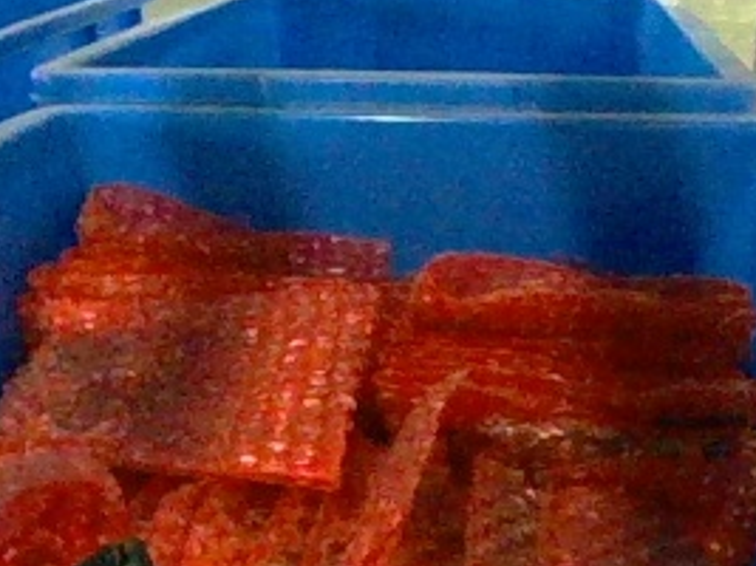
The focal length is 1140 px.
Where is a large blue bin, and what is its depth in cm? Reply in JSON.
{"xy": [298, 46], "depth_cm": 96.5}
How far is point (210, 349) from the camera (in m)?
0.422
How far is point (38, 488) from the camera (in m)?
0.322
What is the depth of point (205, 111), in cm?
51.3
